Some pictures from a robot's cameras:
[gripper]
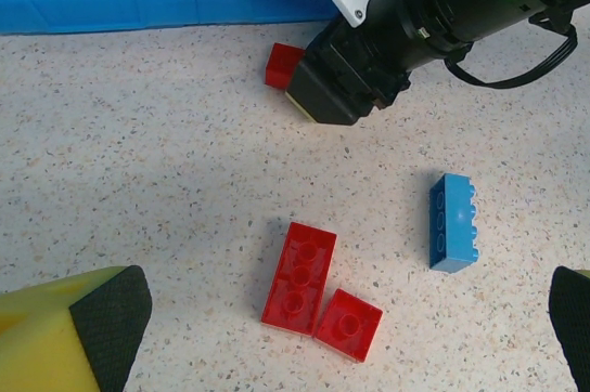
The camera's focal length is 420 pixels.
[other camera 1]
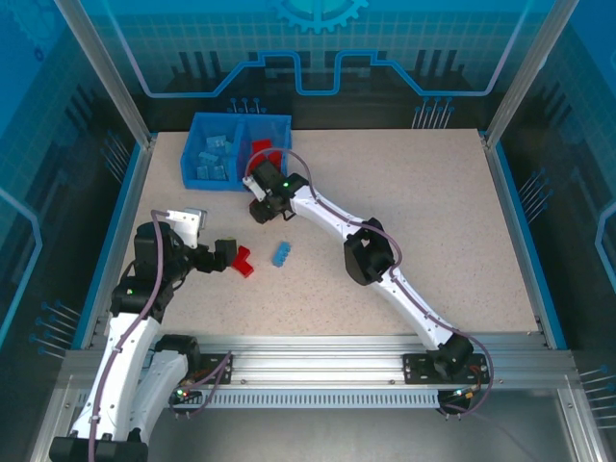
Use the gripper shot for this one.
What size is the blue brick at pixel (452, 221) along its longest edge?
6.8cm
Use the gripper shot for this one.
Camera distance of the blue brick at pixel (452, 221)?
28.9cm
